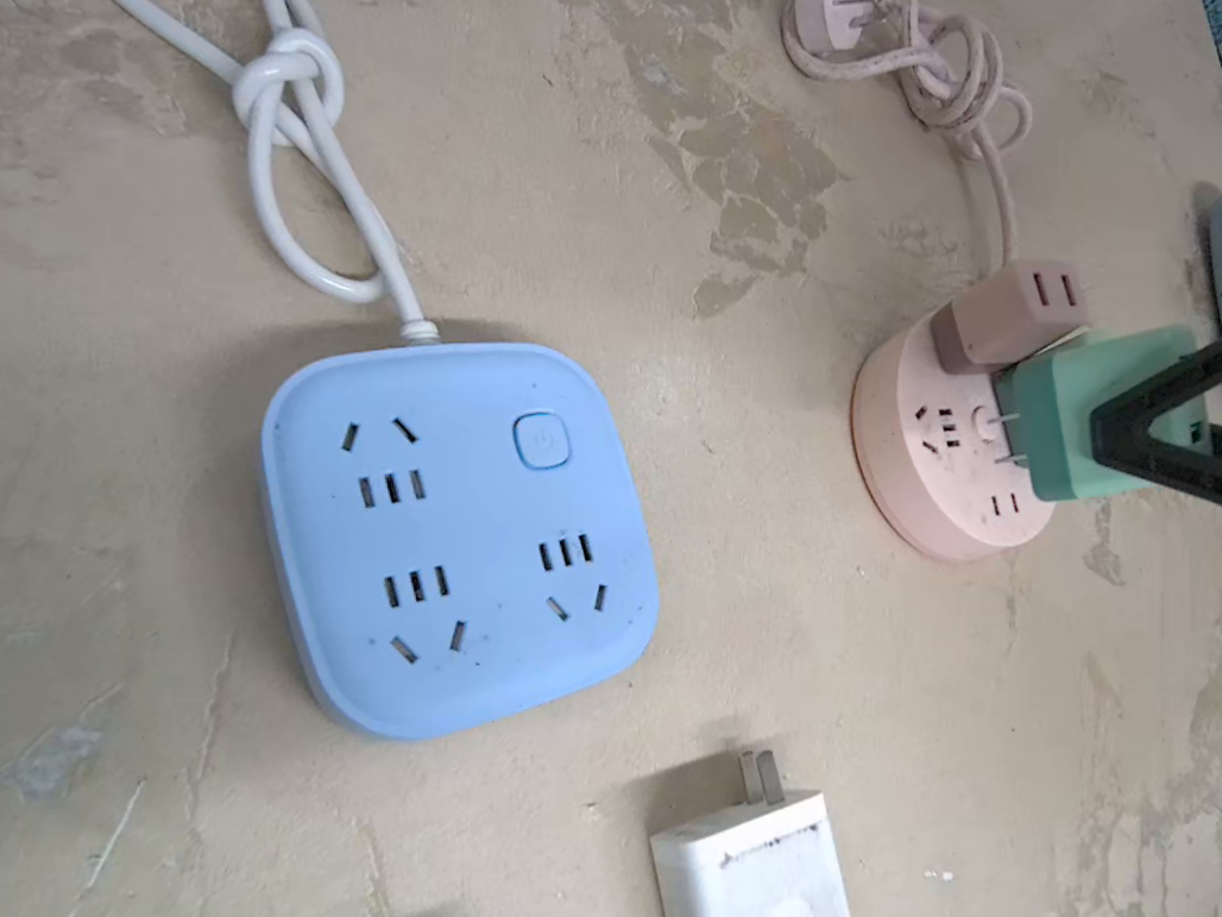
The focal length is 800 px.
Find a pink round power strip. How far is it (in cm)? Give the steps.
Location: (946, 481)
Edges: (887, 344), (987, 555)
Size in the image = sqrt((987 - 887)**2 + (555 - 344)**2) = 233 px
Physical size ~ 9.1 cm
Depth = focal length * physical size / size in the image = 800 * 9.1 / 233 = 31.2 cm
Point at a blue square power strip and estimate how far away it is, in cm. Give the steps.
Location: (447, 481)
Edges: (416, 348), (500, 717)
Size in the image = sqrt((500 - 416)**2 + (717 - 348)**2) = 378 px
Physical size ~ 9.7 cm
Depth = focal length * physical size / size in the image = 800 * 9.7 / 378 = 20.5 cm
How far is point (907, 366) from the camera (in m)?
0.322
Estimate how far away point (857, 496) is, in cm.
33.5
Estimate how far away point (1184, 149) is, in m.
0.571
